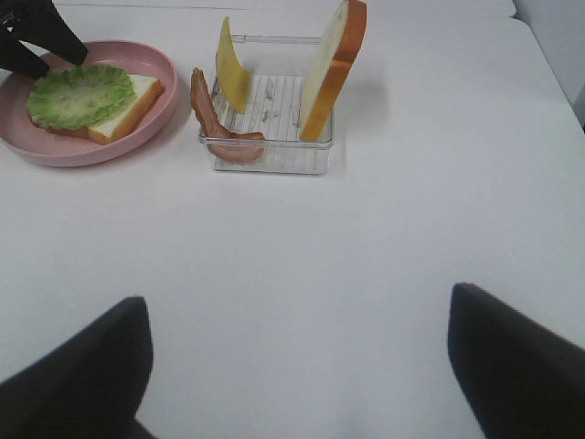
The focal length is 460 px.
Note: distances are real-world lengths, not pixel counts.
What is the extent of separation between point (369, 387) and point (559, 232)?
235 mm

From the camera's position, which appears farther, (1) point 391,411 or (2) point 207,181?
(2) point 207,181

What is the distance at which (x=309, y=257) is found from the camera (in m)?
0.41

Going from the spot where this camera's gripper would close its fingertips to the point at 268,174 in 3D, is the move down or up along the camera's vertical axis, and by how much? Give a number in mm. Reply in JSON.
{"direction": "up", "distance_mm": 61}

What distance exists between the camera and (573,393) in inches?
2.82

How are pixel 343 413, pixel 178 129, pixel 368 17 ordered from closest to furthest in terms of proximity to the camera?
pixel 343 413 < pixel 178 129 < pixel 368 17

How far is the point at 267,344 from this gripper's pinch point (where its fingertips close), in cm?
25.4

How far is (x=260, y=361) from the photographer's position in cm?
35.2

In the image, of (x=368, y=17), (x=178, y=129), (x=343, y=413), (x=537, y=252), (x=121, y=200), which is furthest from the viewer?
(x=368, y=17)

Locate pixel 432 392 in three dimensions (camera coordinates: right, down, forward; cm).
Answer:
(10.2, 13.8, 33.6)

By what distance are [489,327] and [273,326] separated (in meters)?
0.29

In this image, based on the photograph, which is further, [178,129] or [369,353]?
[178,129]

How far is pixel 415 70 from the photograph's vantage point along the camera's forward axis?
58.7cm

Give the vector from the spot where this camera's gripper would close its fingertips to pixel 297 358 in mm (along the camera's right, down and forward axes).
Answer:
(4, 89, 232)

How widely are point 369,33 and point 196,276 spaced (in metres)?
0.43

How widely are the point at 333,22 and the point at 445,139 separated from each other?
0.17 m

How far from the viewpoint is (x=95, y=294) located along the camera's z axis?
390 millimetres

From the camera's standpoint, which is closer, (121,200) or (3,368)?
(3,368)

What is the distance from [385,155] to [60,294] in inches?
13.32

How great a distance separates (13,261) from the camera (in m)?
0.41

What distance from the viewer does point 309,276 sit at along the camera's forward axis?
39.8 cm

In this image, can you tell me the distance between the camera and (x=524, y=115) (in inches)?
20.85

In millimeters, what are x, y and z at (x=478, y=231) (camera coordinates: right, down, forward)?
(172, 27, 426)

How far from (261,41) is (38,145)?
279 mm

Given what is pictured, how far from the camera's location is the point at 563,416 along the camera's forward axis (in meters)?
0.07

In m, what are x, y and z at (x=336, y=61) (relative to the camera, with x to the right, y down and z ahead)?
(0.041, -0.130, 0.425)

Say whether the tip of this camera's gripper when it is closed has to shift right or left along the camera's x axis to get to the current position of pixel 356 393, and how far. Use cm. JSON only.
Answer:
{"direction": "right", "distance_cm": 4.7}
